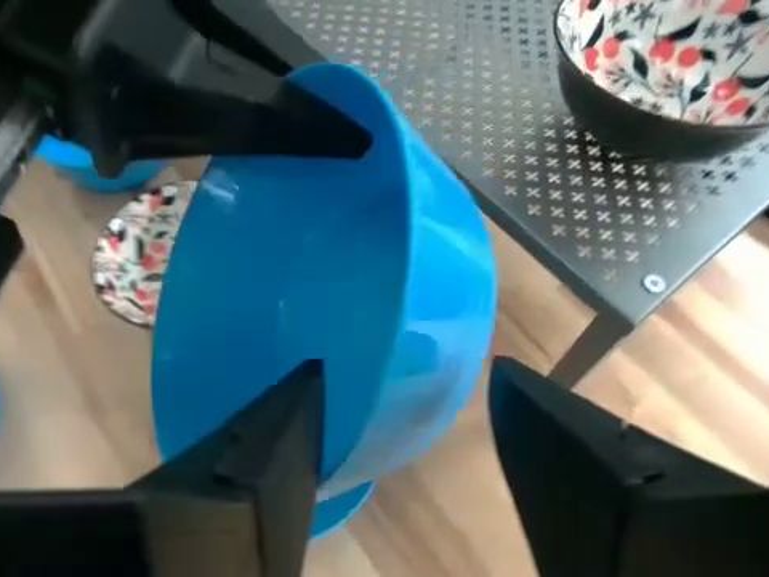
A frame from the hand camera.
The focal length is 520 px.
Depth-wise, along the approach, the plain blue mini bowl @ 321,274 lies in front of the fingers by 8 cm.
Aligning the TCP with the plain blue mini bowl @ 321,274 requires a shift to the left.
